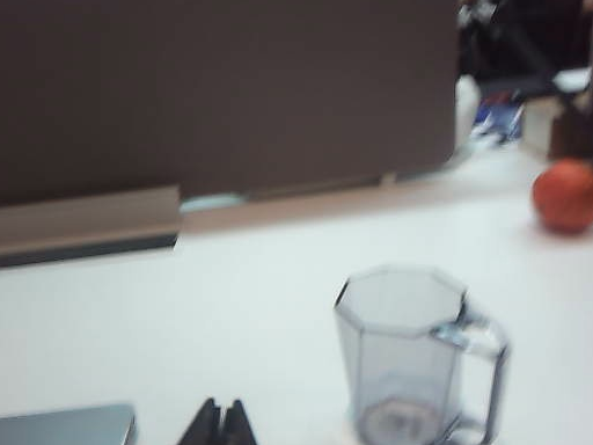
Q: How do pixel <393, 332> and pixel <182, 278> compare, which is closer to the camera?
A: pixel <393, 332>
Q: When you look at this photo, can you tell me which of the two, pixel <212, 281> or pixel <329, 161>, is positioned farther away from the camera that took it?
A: pixel <329, 161>
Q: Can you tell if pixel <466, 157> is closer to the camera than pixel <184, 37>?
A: No.
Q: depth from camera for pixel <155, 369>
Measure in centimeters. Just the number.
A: 46.3
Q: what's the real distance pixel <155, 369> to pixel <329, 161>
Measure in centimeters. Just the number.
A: 42.5
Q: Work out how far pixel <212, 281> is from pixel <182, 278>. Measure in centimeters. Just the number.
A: 4.0
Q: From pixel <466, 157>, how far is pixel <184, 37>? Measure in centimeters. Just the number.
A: 50.8
